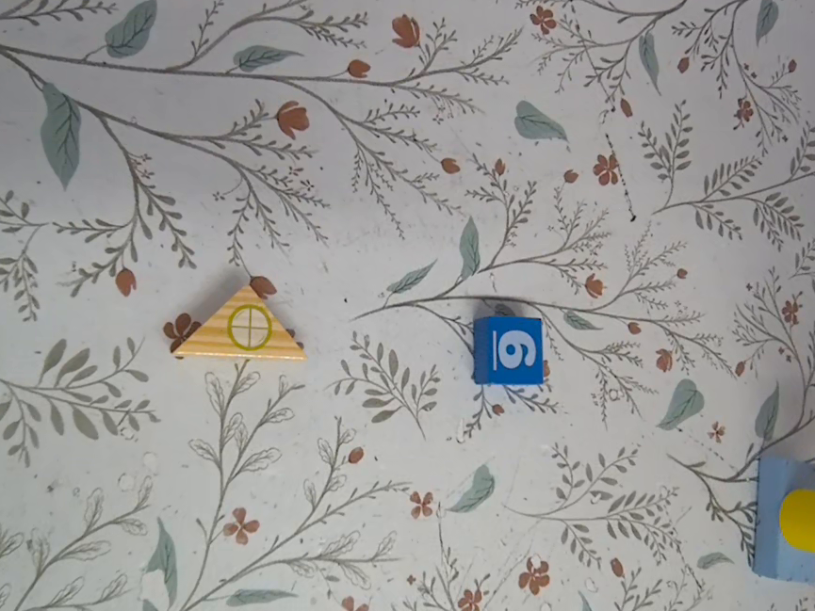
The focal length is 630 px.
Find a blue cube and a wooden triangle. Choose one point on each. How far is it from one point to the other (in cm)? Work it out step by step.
Blue cube: pixel (508, 337), depth ≈ 30.0 cm
Wooden triangle: pixel (244, 333), depth ≈ 26.4 cm
Gap in the image plane ≈ 11.8 cm
Depth gap = 30.0 − 26.4 = 3.6 cm
Distance = √(gap in the image plane² + depth gap²) = √(11.8² + 3.6²) = 12.3 cm
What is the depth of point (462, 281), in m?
0.312
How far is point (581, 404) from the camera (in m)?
0.326
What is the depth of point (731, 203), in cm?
36.6
